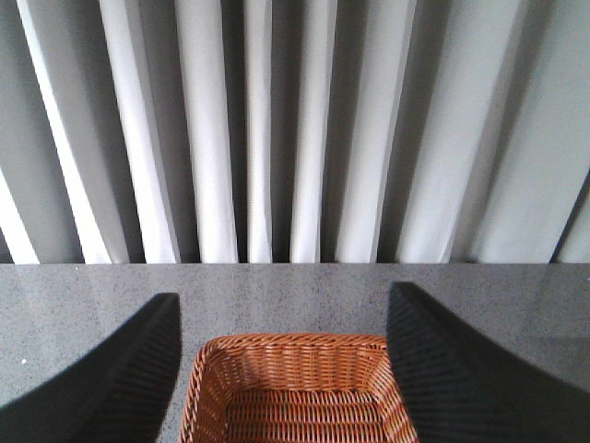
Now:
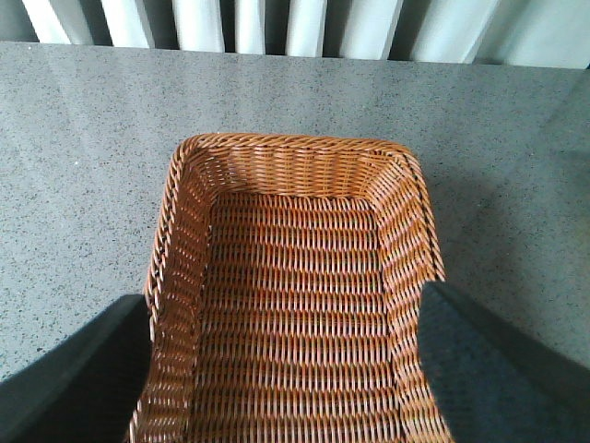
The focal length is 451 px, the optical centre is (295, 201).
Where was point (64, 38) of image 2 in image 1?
[107, 259]
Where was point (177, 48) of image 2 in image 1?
[199, 261]
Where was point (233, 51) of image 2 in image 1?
[246, 261]
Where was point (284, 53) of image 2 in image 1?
[288, 261]
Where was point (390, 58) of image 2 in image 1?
[378, 261]
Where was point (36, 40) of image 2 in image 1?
[83, 261]
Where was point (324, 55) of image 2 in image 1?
[321, 261]
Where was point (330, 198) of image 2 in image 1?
[336, 392]
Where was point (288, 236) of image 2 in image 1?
[298, 432]
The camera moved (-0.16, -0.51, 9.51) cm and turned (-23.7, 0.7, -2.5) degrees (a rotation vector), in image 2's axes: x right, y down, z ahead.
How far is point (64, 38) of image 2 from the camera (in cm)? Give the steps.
Same point in image 1: (107, 259)
Lens distortion: small
Corrected for the turn = (107, 259) rotated by (23.7, -0.7, 2.5) degrees = (95, 59)
Shift in x = 95 - 64 = 31 px
Pixels from centre = 95 - 295 = -200 px
Depth = (focal length * move right - pixels from centre * move ahead) / shift = (451 * (-0.16) - (-200) * 9.51) / 31 = (-72.16 - (-1902)) / 31 = 1829.84 / 31 = 59.0 cm
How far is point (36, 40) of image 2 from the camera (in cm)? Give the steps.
Same point in image 1: (83, 261)
Lens distortion: small
Corrected for the turn = (83, 261) rotated by (23.7, -0.7, 2.5) degrees = (70, 60)
Shift in x = 70 - 36 = 34 px
Pixels from centre = 70 - 295 = -225 px
Depth = (focal length * move right - pixels from centre * move ahead) / shift = (451 * (-0.16) - (-225) * 9.51) / 34 = (-72.16 - (-2139.75)) / 34 = 2067.59 / 34 = 60.8 cm
